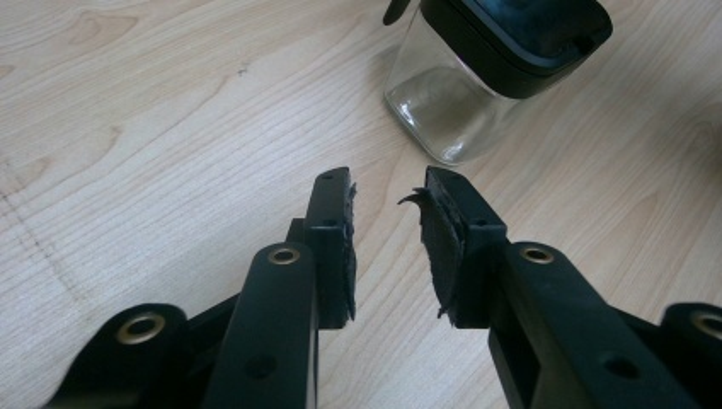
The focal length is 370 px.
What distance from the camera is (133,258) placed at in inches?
6.54

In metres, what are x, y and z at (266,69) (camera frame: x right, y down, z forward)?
(-0.058, -0.083, 0.226)

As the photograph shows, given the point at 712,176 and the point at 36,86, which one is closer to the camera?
the point at 36,86

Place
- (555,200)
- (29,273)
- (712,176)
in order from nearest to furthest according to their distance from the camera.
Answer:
(29,273)
(555,200)
(712,176)

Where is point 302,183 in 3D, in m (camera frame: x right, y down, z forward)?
(-0.032, -0.012, 0.201)

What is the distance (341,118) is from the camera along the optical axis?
224mm

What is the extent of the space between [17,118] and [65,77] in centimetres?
3.1

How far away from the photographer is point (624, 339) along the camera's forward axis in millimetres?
54

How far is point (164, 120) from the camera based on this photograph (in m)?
0.197

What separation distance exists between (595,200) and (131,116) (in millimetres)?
286

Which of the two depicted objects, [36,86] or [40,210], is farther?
[36,86]

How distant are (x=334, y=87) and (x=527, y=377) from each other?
0.202 metres

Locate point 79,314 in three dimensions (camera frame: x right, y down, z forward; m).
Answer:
(-0.117, 0.046, 0.153)

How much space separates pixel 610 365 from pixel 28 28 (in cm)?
28.7

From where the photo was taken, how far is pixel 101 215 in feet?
0.558

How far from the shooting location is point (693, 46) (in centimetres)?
35.9

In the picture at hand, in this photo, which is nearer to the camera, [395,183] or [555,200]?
[395,183]

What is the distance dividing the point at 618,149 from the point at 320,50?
22.9 centimetres

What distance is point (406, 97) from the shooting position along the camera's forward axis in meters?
0.216

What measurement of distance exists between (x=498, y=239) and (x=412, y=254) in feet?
0.397

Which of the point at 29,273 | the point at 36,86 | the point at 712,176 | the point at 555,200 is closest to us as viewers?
the point at 29,273

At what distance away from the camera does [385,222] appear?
0.203 meters

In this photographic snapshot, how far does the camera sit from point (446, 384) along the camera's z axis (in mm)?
177
